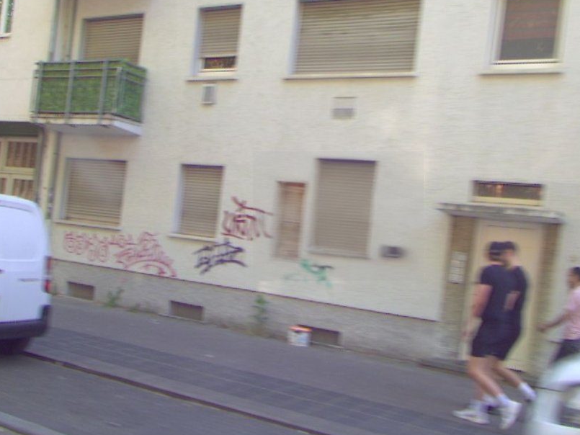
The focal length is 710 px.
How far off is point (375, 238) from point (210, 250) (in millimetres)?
3016

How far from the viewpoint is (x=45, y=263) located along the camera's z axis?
308 inches

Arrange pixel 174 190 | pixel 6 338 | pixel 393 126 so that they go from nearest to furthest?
pixel 6 338 < pixel 393 126 < pixel 174 190

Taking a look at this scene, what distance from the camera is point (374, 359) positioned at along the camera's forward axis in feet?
34.7

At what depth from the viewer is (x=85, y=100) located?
1317cm

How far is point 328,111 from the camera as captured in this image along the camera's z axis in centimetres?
1151

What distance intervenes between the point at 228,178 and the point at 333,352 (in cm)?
354

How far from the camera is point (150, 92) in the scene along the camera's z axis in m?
13.4

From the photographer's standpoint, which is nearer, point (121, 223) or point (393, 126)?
point (393, 126)

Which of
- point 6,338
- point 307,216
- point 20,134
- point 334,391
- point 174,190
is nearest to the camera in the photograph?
point 6,338

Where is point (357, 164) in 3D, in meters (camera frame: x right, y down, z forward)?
(1.04, -0.79, 11.23)

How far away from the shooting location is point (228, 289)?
39.8 ft

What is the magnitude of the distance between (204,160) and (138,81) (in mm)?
2077

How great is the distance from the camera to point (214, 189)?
12.7 metres

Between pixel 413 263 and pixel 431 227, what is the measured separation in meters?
0.57

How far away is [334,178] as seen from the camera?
1156cm

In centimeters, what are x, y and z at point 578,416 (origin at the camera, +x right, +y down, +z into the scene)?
(146, 98, 364)

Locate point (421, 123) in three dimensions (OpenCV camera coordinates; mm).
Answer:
(1932, -1330, 10768)

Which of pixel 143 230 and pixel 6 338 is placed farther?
pixel 143 230

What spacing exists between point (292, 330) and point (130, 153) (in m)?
4.91

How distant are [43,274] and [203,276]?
480 cm

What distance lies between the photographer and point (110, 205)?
1381cm
